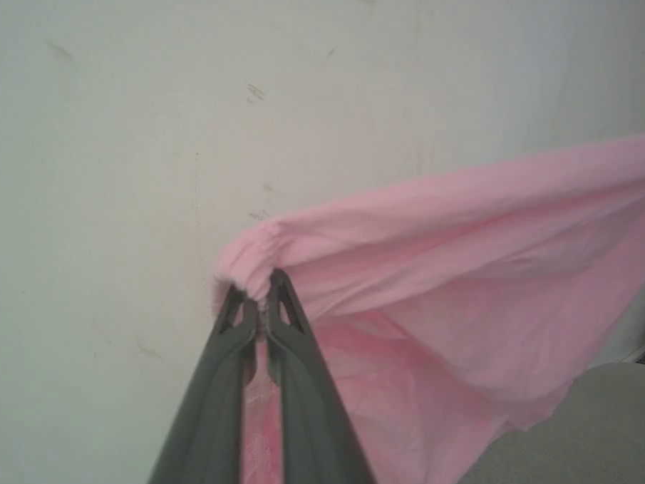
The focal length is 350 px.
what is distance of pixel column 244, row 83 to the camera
That's 23.6 centimetres.

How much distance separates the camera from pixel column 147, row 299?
Depth: 25.9 centimetres.

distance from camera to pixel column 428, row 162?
The depth is 33.5 centimetres.

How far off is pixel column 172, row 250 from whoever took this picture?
25.3 centimetres.

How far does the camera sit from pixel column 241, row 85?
It's about 23.6 centimetres away.

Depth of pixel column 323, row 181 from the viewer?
Estimated at 29.1 centimetres.

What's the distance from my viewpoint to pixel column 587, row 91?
About 40.0 centimetres from the camera.

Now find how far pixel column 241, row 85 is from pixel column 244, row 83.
0.2 centimetres

